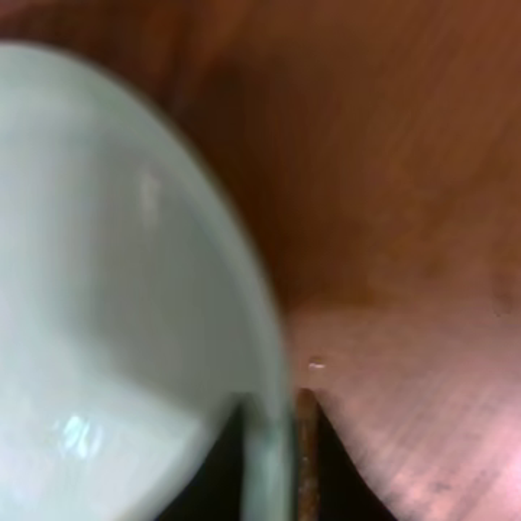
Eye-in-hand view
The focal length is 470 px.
Horizontal alignment with the pale-aqua plate at pixel 29,290 requires moving which way, left or right?
left
The pale-aqua plate at pixel 29,290 — how far ahead of the fingertips along the approach axis?
2.6 in
